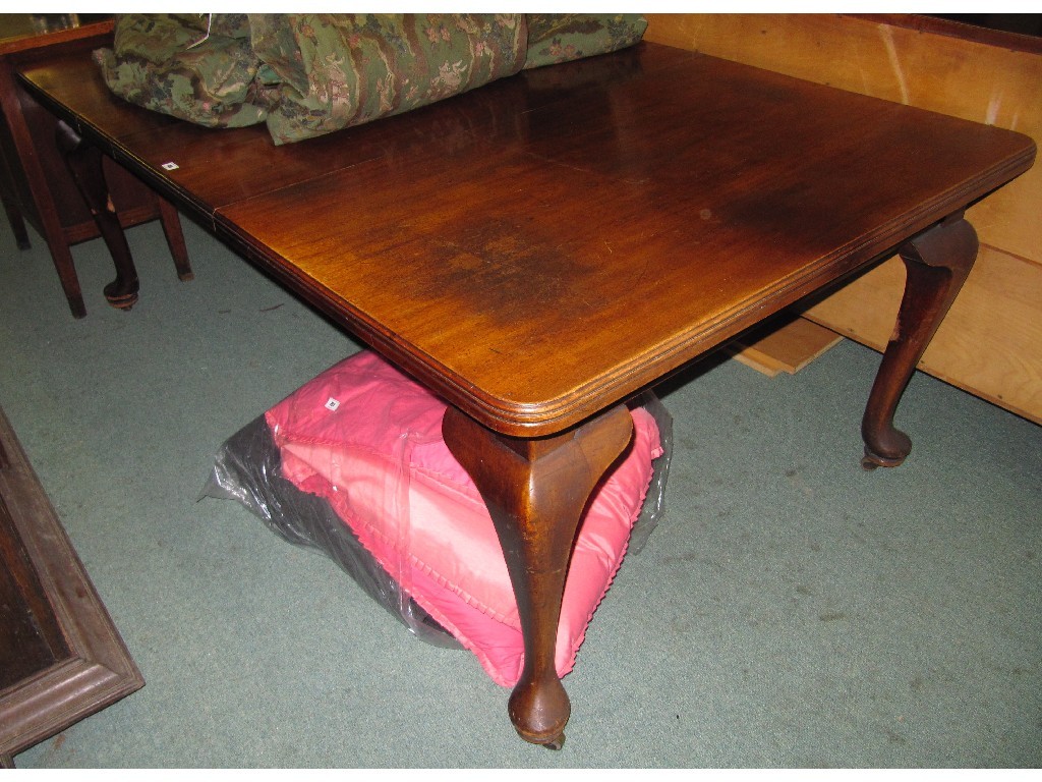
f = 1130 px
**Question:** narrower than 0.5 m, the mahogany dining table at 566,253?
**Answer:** No

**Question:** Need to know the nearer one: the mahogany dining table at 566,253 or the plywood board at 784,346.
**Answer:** The mahogany dining table

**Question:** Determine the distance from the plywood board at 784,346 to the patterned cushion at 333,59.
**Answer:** Approximately 1.43 m

